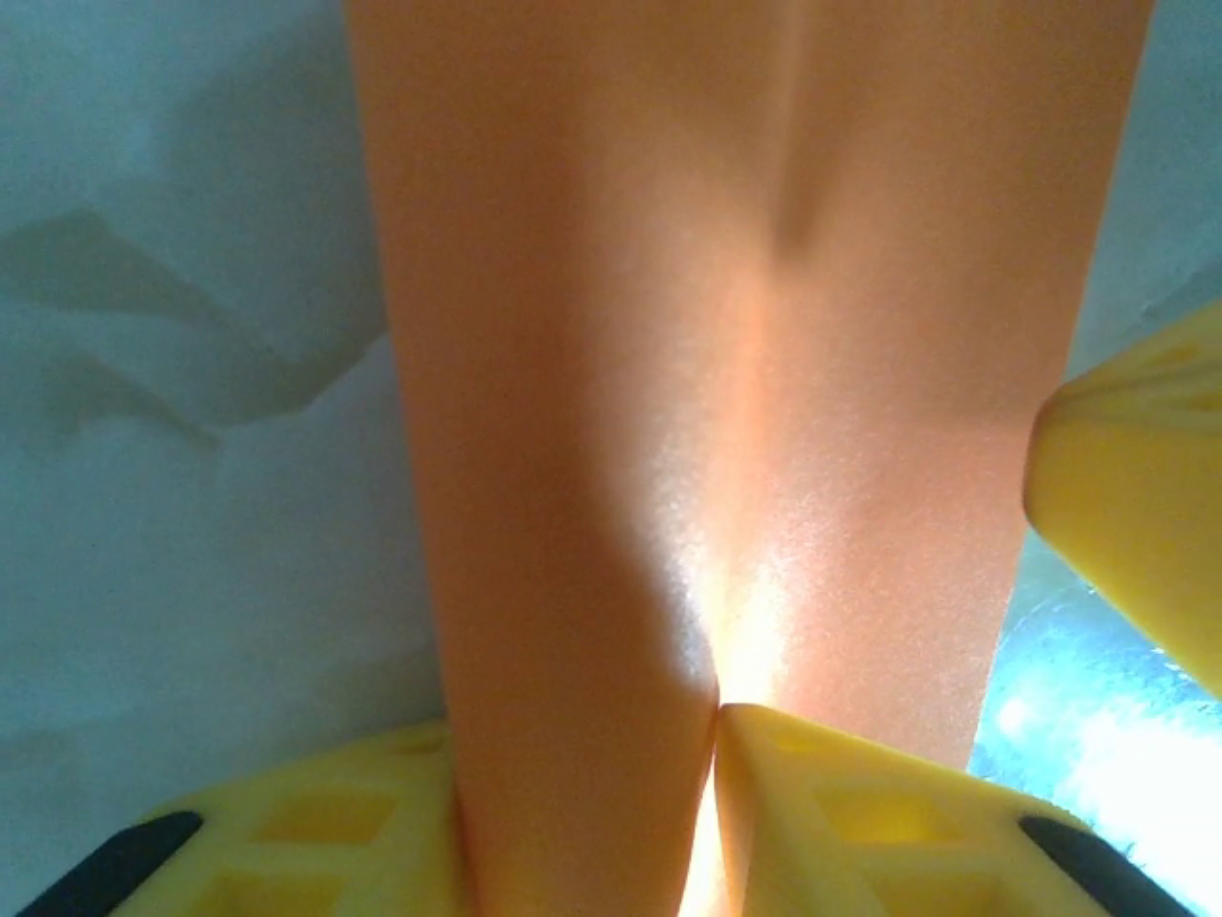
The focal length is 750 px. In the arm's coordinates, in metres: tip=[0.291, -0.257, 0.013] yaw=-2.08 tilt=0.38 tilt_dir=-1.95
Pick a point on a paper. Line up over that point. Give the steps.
Paper: pixel (726, 344)
Spot straight below the gripper: (604, 739)
Error right in the picture ≈ 0.011 m
Error up in the picture ≈ 0.051 m
Picture right, in the arm's axes = (cos(yaw), sin(yaw)) = (cos(-2.08), sin(-2.08)) = (-0.487, -0.873)
Picture up, in the arm's axes = (-sin(yaw), cos(yaw)) = (0.873, -0.487)
Move = error right × picture right + error up × picture up = 0.011 × (-0.487, -0.873) + 0.051 × (0.873, -0.487) = (0.039, -0.034) m
Goal = tip + move = (0.291, -0.257) + (0.039, -0.034) = (0.330, -0.291) m
Distance to move = √(0.039² + (-0.034)²) = 0.052 m
Lined up already (within 0.02 m)? 0.052 ≥ 0.02, so no
